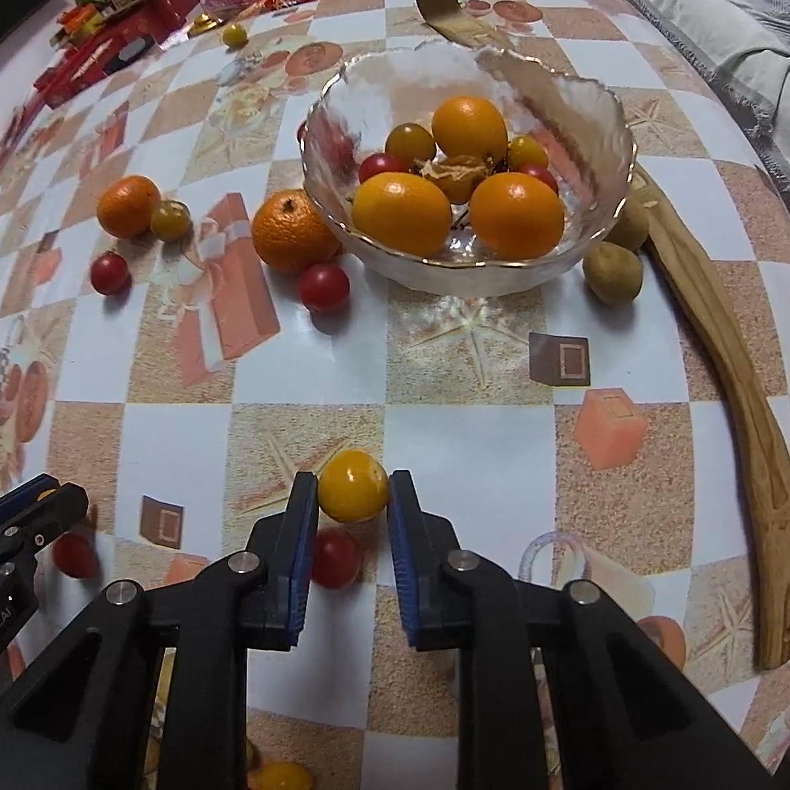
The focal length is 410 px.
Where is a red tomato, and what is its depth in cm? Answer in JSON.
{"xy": [322, 287], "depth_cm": 14.9}
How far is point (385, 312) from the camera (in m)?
0.16
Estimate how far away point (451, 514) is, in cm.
13.2
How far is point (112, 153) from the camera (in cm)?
24.9
